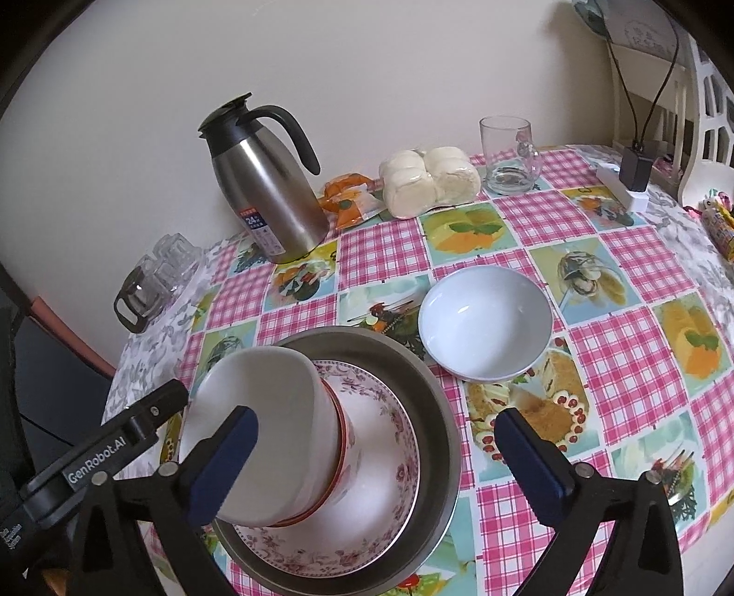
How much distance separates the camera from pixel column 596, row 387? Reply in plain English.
188 mm or so.
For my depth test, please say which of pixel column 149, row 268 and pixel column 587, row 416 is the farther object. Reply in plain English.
It would be pixel column 149, row 268.
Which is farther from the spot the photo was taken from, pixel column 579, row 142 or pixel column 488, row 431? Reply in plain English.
Pixel column 579, row 142 is further.
